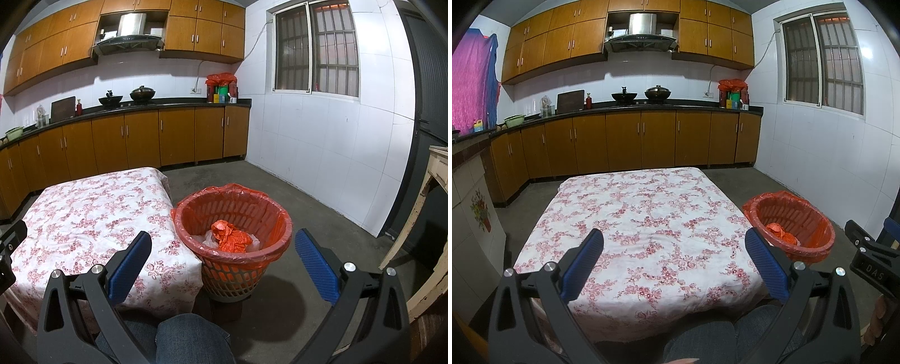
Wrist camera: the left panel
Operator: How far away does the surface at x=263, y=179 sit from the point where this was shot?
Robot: 1.85 meters
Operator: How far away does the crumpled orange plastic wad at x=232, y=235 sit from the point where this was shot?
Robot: 0.45 meters
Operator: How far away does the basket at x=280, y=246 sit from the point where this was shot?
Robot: 0.31 meters
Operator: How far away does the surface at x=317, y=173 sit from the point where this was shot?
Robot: 1.42 meters
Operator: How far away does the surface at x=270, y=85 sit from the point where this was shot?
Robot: 1.79 meters
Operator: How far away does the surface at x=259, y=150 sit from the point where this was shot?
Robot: 2.11 meters
